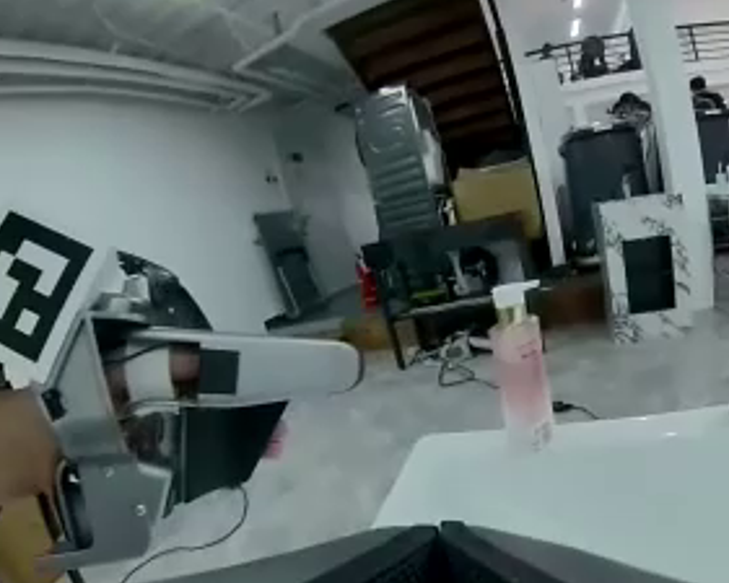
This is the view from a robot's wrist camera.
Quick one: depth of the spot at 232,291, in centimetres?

That's 352.8 centimetres.

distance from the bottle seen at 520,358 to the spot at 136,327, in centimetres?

Roughly 39.2 centimetres.

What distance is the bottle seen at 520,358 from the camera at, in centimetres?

Approximately 43.1 centimetres.

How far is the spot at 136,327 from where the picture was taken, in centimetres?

About 16.7 centimetres.

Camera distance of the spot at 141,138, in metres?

Close to 2.999 metres.

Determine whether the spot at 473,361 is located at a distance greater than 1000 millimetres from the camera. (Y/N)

Y

